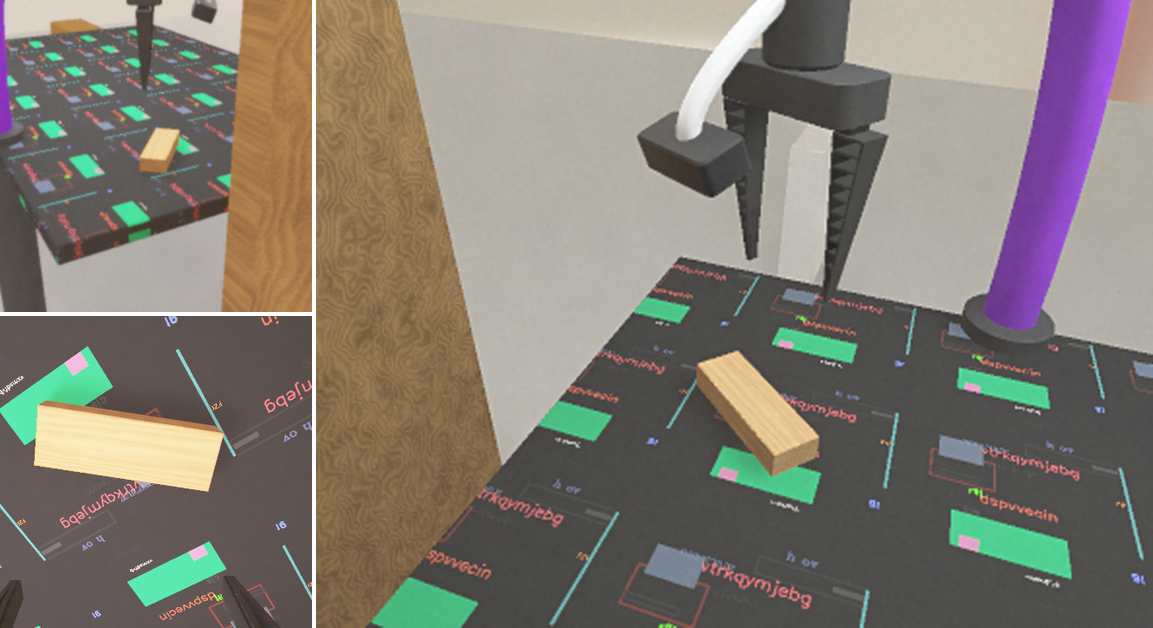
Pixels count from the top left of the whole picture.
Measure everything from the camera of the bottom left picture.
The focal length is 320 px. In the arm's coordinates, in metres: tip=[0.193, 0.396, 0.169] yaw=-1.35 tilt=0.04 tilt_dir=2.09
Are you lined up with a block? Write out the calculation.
Block: at (126, 445)
Where the gripper would land: (125, 470)
Offset right in the picture: about 0.002 m
Offset up in the picture: about 0.026 m
Picture right, in the arm's axes = (cos(yaw), sin(yaw)) = (cos(-1.35), sin(-1.35)) = (0.219, -0.976)
Picture up, in the arm's axes = (-sin(yaw), cos(yaw)) = (0.976, 0.219)
Move = offset right * picture right + offset up * picture up = 0.002 * (0.219, -0.976) + 0.026 * (0.976, 0.219) = (0.026, 0.004) m
Target = tip + move = (0.193, 0.396) + (0.026, 0.004) = (0.219, 0.400) m
Length of the move = sqrt(0.026^2 + 0.004^2) = 0.026 m
Lined up (within 0.02 m)? 0.026 >= 0.02, so no
